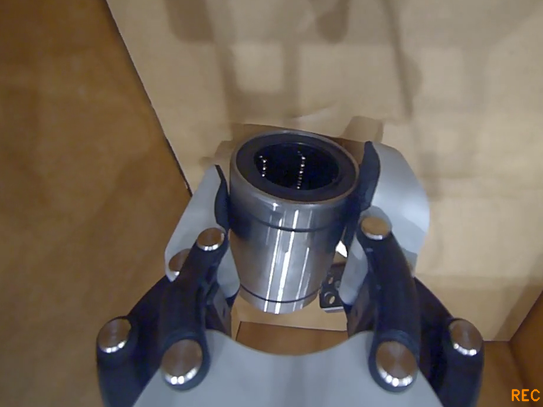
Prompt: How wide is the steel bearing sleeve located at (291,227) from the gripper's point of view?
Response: I'd say 4.2 centimetres.

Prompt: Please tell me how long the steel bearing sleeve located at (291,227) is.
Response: I make the steel bearing sleeve located at (291,227) about 7.8 centimetres.

